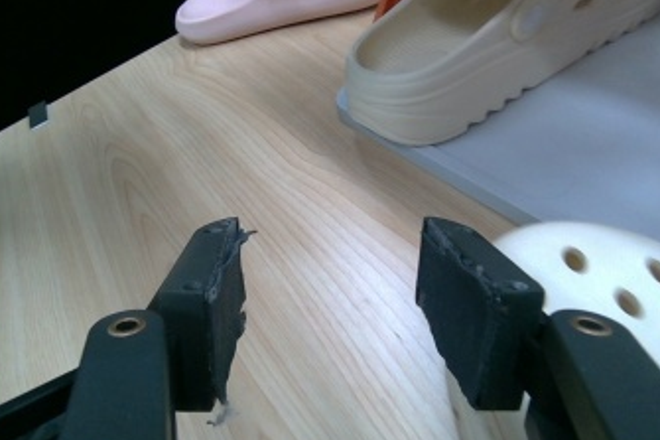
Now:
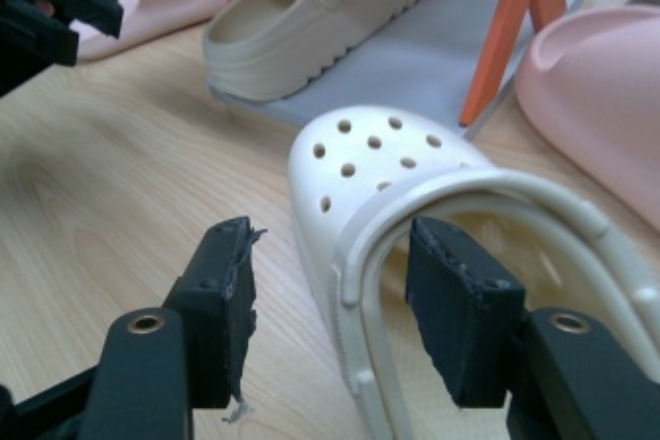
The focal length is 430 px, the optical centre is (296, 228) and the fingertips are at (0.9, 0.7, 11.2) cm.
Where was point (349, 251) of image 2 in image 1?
out of view
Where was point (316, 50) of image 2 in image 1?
[488, 91]
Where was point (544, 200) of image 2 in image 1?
out of view
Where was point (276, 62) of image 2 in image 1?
[438, 103]
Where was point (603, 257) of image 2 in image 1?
out of view
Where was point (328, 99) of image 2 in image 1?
[490, 156]
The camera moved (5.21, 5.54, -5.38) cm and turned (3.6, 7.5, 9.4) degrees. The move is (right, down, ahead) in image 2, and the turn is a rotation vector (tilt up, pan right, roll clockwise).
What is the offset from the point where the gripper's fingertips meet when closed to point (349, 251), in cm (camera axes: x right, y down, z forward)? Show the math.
In image 1: out of view, so can't triangulate
Estimated depth ~ 12.4 cm
Right of the camera = (x - centre x) * depth / focal length = (349 - 296) * 12.4 / 430 = 1.5 cm
Down from the camera = (y - centre y) * depth / focal length = (251 - 228) * 12.4 / 430 = 0.7 cm
Offset = (right, down, depth) - fingertips = (1.5, 0.7, 12.4) - (0.9, 0.7, 11.2) = (0.6, 0.0, 1.2) cm
Between the fingers? maybe
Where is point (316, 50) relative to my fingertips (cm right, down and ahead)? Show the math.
In image 1: (488, 91)
Lens distortion: small
Corrected for the turn = (488, 91) rotated by (-3.6, -7.5, -9.4) degrees = (400, 102)
Parallax in x = 400 - 316 = 84 px
Pixels from centre = 400 - 296 = 104 px
Depth = (focal length * move right - pixels from centre * move ahead) / parallax = (430 * 5.21 - 104 * (-5.38)) / 84 = (2240.3 - (-559.52)) / 84 = 2799.82 / 84 = 33.3 cm
Right of the camera = (x - centre x) * depth / focal length = (316 - 296) * 33.3 / 430 = 1.5 cm
Down from the camera = (y - centre y) * depth / focal length = (50 - 228) * 33.3 / 430 = -13.8 cm
Offset = (right, down, depth) - fingertips = (1.5, -13.8, 33.3) - (0.9, 0.7, 11.2) = (0.6, -14.5, 22.1) cm
Between the fingers? no
